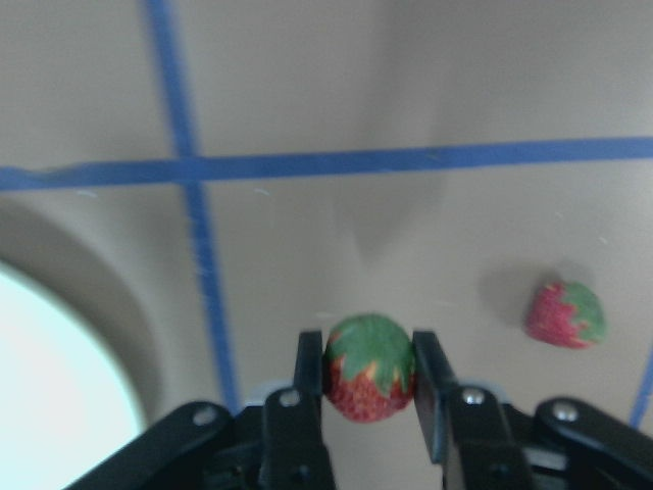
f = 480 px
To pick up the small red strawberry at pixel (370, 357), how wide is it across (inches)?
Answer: Maybe 1.0 inches.
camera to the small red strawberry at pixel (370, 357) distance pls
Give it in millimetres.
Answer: About 141 millimetres.
